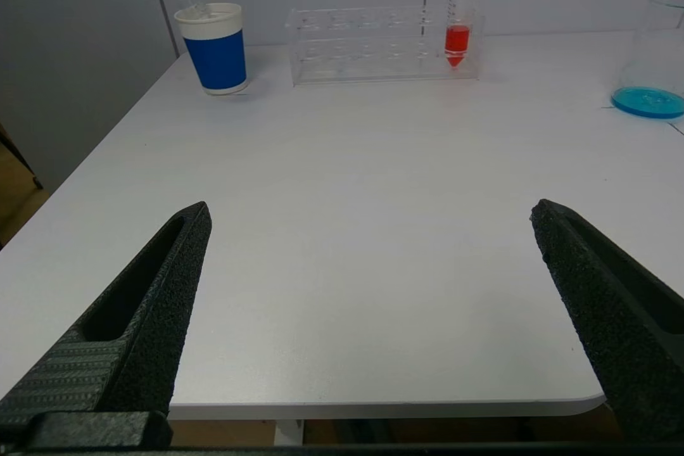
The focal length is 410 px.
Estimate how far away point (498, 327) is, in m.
0.24
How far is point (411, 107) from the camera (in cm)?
46.8
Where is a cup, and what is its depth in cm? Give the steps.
Pixel: (211, 27)
Edges: (188, 51), (244, 46)
Size in the image = √((244 - 188)² + (51 - 46)²) = 56 px
True size ≈ 6.6 cm
Depth = focal length · true size / size in the image = 410 · 6.6 / 56 = 48.3 cm
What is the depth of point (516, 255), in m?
0.29
